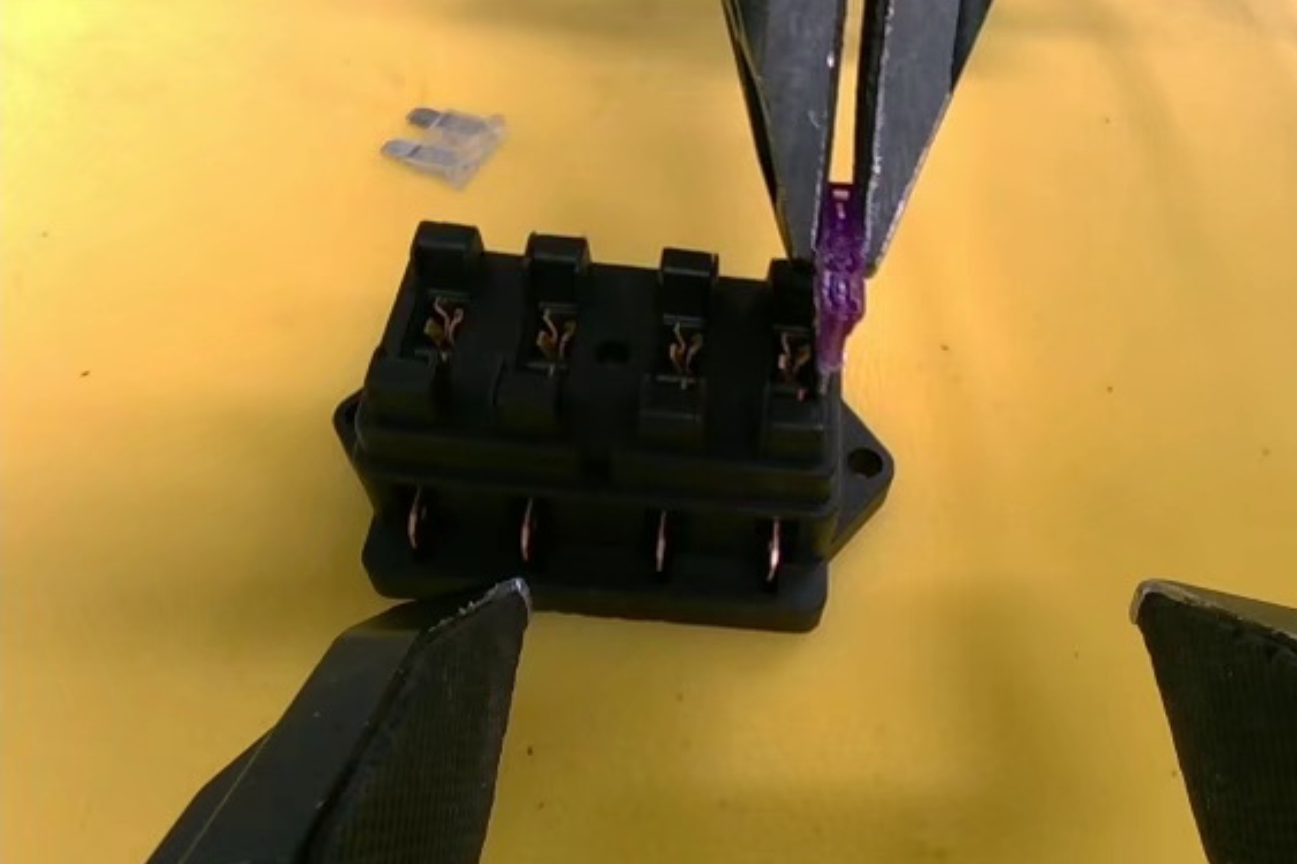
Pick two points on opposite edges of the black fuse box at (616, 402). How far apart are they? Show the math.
Real size ≈ 4.9 cm
Endpoints: (599, 614), (628, 268)
Size in pixels = √((628 − 599)² + (614 − 268)²) = 347 px
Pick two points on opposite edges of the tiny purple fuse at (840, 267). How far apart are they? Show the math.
Real size ≈ 2.2 cm
Endpoints: (840, 185), (840, 369)
Size in pixels = 369 − 185 = 184 px
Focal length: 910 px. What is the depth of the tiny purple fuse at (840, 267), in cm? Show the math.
Distance = focal length × real size ÷ size in pixels = 910 × 2.2 ÷ 184 = 10.9 cm
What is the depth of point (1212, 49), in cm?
23.1
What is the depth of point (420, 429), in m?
0.114
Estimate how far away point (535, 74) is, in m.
0.192
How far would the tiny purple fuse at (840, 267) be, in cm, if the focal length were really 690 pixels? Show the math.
Distance = focal length × real size ÷ size in pixels = 690 × 2.2 ÷ 184 = 8.3 cm
